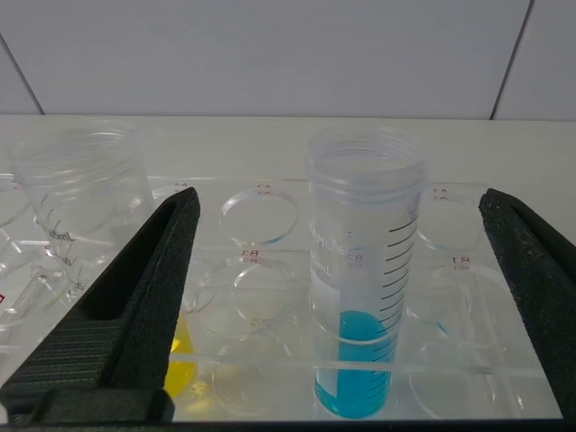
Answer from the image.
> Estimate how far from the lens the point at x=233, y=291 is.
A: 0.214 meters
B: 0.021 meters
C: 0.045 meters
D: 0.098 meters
A: 0.214 meters
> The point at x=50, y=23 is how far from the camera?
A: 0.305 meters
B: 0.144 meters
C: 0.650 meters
A: 0.305 meters
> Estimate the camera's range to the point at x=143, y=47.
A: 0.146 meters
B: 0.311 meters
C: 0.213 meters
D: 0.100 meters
B: 0.311 meters
